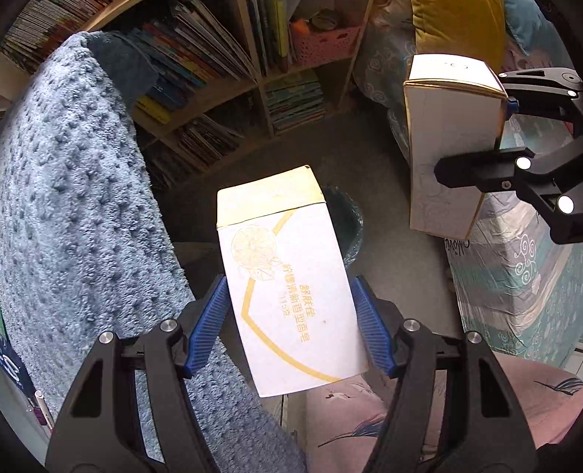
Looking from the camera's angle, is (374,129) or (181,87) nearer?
(181,87)

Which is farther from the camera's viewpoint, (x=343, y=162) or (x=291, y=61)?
(x=343, y=162)

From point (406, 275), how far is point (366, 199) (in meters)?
0.348

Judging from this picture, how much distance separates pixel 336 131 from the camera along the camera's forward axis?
0.860 meters

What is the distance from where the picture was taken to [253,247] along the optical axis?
11.6cm

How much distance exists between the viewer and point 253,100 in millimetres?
641

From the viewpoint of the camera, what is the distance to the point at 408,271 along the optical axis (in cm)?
83.6

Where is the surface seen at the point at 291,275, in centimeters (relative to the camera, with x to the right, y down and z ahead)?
(0.0, 1.9, 11.2)

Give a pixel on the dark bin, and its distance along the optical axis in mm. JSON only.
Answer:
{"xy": [349, 224], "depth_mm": 618}

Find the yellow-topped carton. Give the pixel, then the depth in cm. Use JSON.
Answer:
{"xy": [286, 288], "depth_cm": 11.1}

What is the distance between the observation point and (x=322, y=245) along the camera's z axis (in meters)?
0.115

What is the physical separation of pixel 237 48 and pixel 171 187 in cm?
62.1

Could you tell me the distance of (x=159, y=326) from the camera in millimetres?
71

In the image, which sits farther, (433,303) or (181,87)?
(433,303)

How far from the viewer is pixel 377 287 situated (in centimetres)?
83.7

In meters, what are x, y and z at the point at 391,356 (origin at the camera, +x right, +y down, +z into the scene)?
(0.034, 0.042, 0.066)

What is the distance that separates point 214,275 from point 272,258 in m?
0.786

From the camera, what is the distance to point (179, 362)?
6.2 cm

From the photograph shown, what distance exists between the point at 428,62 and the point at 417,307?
962 mm
